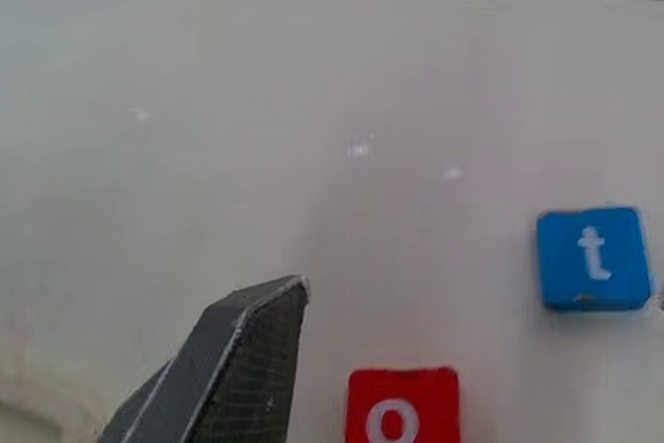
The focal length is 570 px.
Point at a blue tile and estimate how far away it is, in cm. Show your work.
Location: (591, 250)
Endpoints: (540, 263), (645, 256)
Size in pixels = sqrt((645 - 540)**2 + (263 - 256)**2) = 105 px
Real size ~ 3.2 cm
Distance from the camera = focal length * real size / size in pixels = 570 * 3.2 / 105 = 17.4 cm
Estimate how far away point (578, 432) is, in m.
0.15
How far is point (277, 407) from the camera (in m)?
0.08
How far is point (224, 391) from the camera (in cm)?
6.6
